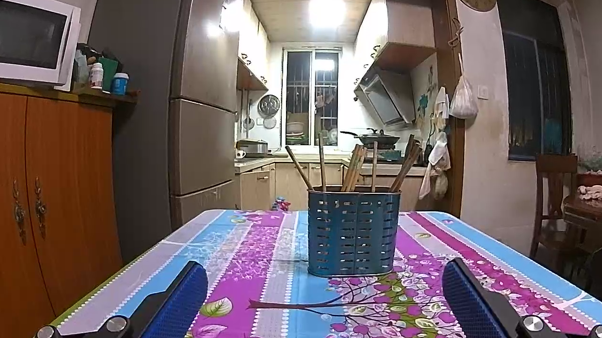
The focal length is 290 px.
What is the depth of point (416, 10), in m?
1.799
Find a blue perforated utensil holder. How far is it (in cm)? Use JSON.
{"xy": [352, 226], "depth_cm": 44.9}
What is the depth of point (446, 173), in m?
1.701
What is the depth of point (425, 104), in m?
2.182
